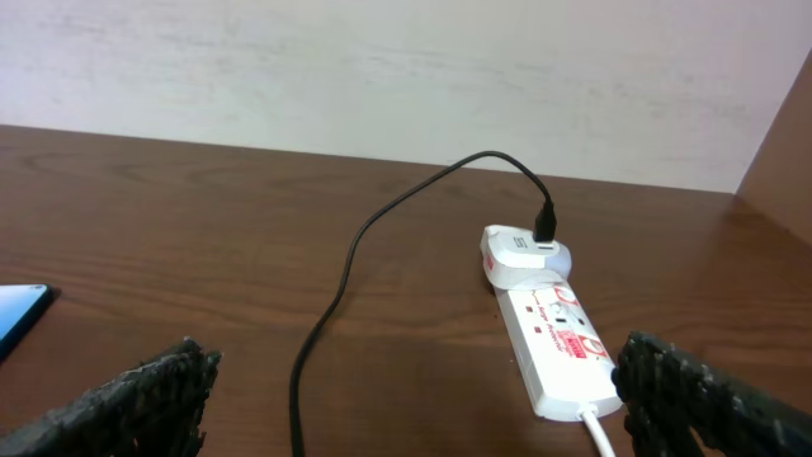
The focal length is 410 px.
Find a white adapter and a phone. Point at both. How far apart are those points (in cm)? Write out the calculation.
White adapter: at (562, 356), depth ~ 28.7 cm
Phone: at (27, 300), depth ~ 30.1 cm
Difference across the image ~ 39.1 cm
Depth difference = 30.1 - 28.7 = 1.4 cm
Total distance = sqrt(difference across the image**2 + depth difference**2) = sqrt(39.1**2 + 1.4**2) = 39.1 cm
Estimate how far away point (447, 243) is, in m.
0.44
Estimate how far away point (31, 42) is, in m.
0.52
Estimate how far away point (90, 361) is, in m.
0.27
